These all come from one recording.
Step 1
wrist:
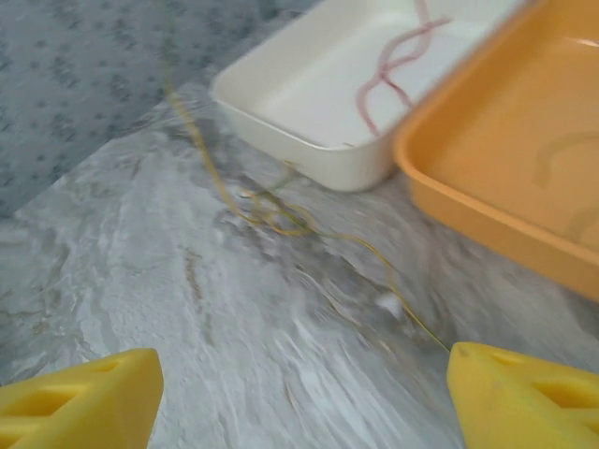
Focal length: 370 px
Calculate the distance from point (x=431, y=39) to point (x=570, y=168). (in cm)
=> 29.4 cm
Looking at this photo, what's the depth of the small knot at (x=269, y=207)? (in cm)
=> 41.6 cm
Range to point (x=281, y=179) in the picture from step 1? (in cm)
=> 43.9 cm
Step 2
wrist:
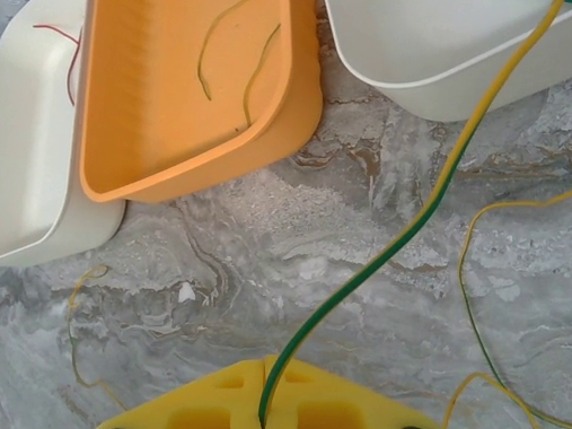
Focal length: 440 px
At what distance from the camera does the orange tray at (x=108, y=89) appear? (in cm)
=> 44.5 cm
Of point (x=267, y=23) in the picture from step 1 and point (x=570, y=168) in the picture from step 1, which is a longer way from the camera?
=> point (x=267, y=23) in the picture from step 1
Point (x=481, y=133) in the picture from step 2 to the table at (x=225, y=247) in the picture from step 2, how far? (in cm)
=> 21.3 cm
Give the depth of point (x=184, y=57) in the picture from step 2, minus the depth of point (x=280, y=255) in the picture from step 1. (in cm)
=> 8.3 cm
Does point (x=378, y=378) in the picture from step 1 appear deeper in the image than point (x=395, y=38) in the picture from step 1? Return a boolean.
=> false
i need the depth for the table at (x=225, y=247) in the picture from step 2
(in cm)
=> 37.4 cm
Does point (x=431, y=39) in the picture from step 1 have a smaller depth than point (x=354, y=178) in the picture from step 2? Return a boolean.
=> false
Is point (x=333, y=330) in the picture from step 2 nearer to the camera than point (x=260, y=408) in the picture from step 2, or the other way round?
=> point (x=260, y=408) in the picture from step 2
